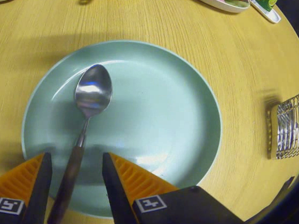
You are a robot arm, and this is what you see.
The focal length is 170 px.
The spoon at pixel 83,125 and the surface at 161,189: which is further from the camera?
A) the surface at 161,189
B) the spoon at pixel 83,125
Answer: B
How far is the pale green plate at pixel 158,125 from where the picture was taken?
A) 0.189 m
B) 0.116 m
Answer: A
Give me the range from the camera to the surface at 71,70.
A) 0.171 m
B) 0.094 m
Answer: A
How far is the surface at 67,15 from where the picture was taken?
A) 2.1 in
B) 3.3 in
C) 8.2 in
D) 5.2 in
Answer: C
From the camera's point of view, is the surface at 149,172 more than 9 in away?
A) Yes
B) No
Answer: B
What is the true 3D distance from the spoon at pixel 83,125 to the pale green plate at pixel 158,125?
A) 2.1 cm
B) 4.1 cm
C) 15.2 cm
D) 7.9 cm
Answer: D
